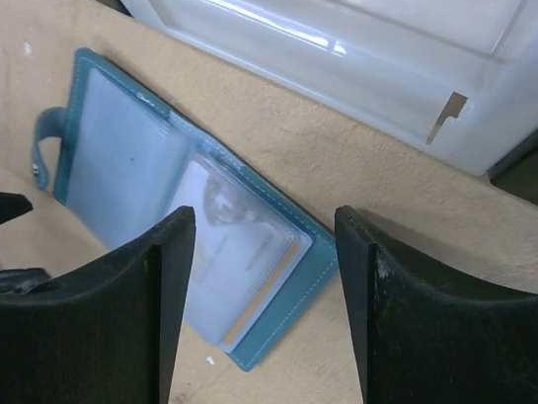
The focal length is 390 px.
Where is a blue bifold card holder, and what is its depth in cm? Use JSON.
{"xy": [136, 161], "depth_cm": 18.9}
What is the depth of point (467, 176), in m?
0.128
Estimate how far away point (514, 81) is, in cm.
6.9
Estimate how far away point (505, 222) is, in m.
0.127
